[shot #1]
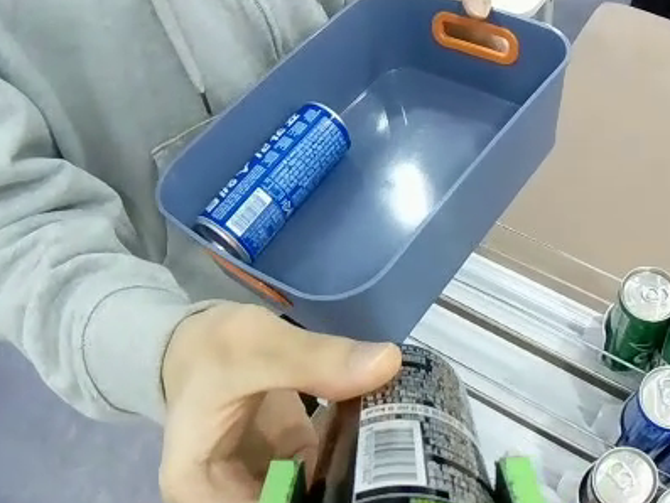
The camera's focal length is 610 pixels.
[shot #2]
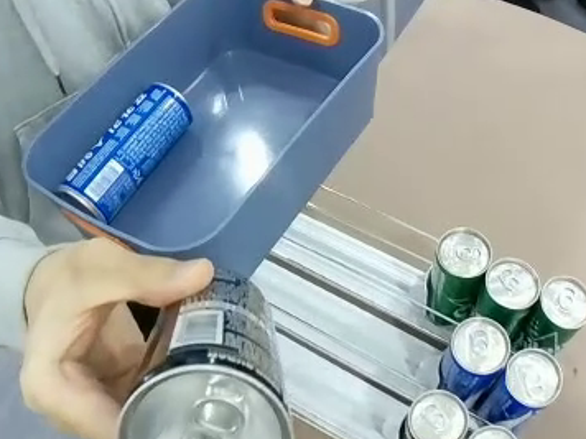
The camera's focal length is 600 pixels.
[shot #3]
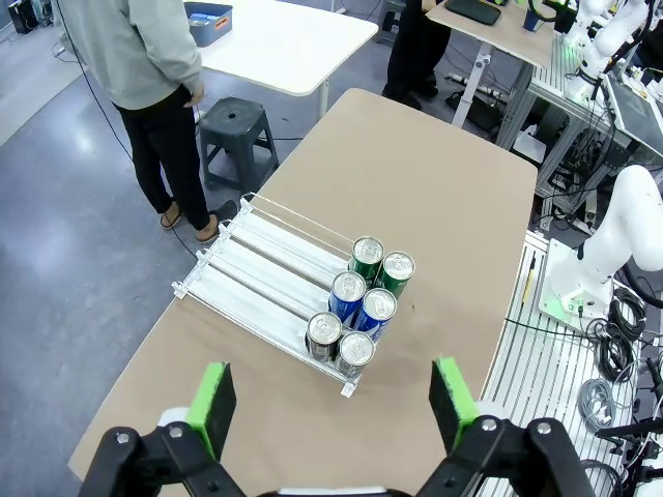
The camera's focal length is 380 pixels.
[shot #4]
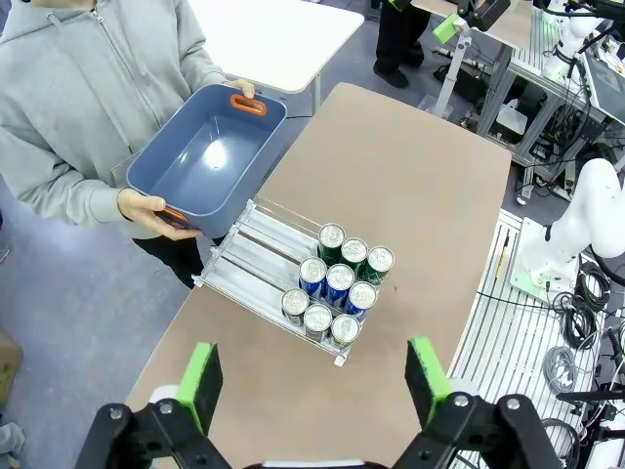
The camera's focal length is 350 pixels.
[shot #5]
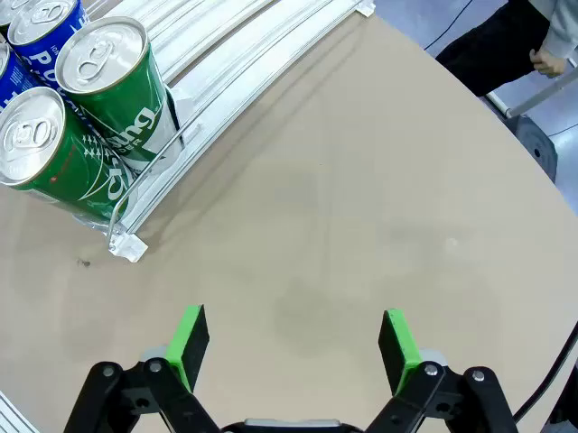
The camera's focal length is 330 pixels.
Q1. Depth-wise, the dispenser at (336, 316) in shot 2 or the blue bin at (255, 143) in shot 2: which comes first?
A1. The blue bin

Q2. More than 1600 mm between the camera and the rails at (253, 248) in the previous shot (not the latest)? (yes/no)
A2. No

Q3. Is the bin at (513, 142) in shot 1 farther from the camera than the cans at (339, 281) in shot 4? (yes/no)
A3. No

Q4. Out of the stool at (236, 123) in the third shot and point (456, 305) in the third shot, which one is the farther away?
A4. The stool at (236, 123) in the third shot

